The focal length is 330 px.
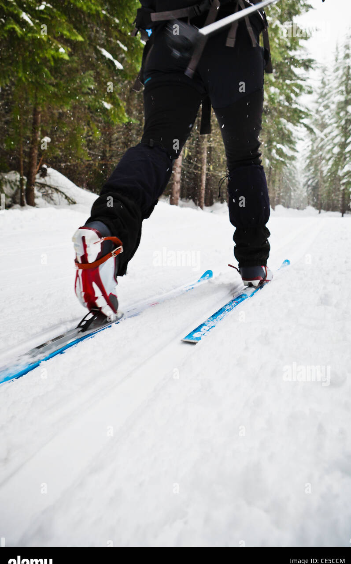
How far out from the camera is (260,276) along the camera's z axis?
182 centimetres

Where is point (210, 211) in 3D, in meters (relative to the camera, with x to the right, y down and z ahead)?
(1.88, -3.78, 17.69)

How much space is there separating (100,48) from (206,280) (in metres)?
6.35

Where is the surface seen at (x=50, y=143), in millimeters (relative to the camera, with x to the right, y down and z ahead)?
(-3148, -3480, 8255)

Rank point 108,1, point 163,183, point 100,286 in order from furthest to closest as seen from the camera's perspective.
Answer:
1. point 108,1
2. point 163,183
3. point 100,286

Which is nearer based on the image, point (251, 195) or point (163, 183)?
point (163, 183)

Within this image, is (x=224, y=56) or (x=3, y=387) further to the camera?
(x=224, y=56)

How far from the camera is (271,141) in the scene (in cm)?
1722

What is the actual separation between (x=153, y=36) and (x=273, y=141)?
18008mm

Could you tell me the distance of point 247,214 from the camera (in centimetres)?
177

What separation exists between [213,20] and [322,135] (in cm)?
2863

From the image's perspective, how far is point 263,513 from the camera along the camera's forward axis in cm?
47

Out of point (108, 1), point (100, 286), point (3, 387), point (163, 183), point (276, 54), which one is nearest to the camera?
point (3, 387)

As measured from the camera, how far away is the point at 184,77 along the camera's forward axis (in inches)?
58.0

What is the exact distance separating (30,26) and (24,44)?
0.44m

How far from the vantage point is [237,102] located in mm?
1537

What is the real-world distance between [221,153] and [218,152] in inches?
13.0

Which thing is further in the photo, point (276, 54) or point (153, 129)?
point (276, 54)

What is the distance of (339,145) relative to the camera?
22594 mm

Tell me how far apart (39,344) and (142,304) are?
1.84 feet

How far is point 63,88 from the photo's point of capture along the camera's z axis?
568 cm

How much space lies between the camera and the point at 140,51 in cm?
605

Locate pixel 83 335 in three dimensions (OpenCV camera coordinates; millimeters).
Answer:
(-329, 190, 1170)
